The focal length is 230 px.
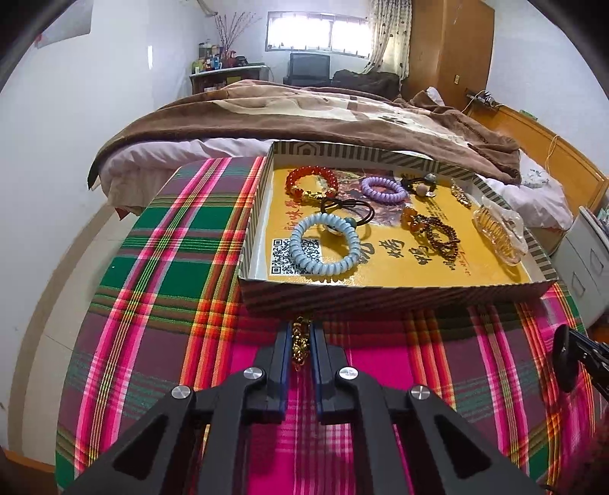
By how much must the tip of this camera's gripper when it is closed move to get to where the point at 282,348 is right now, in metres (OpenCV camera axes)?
(-0.008, 0.000, -0.035)

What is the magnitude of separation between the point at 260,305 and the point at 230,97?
957mm

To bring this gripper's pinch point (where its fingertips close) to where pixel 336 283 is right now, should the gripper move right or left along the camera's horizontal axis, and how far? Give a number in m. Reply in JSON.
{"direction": "right", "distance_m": 0.025}

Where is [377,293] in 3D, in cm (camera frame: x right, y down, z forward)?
(4.2, 1.5, 12.6)

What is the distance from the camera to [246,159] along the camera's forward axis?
30.8 cm

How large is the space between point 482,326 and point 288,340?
15.9 centimetres

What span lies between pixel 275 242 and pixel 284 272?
3.3 cm

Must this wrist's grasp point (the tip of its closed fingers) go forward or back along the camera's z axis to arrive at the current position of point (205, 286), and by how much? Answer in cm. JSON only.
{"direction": "forward", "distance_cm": 2.9}

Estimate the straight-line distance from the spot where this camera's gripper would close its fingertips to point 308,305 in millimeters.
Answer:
14

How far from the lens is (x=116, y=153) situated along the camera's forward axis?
414 millimetres

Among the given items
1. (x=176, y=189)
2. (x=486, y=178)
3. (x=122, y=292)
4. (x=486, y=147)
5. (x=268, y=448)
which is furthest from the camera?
(x=486, y=147)

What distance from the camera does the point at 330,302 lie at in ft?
0.435

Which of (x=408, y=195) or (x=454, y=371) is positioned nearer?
(x=454, y=371)

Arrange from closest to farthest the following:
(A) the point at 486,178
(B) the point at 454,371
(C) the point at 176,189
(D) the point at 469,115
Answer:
(B) the point at 454,371 → (C) the point at 176,189 → (A) the point at 486,178 → (D) the point at 469,115

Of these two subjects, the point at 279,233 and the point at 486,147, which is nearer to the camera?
the point at 279,233

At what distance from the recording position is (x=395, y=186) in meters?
0.255

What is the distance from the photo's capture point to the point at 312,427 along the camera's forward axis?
0.103 metres

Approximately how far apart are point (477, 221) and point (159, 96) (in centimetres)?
209.0

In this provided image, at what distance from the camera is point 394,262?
18.0cm

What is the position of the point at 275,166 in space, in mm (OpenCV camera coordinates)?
(-34, -132, 287)

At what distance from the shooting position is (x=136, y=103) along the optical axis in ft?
3.271

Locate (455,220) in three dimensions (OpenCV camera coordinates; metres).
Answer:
(0.183, -0.055, 0.233)

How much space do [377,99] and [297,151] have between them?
172.8 centimetres

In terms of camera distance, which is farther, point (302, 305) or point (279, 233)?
point (279, 233)

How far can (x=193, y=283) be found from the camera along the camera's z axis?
0.525 feet

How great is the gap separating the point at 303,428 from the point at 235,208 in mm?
199

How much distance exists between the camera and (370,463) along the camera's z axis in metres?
0.039
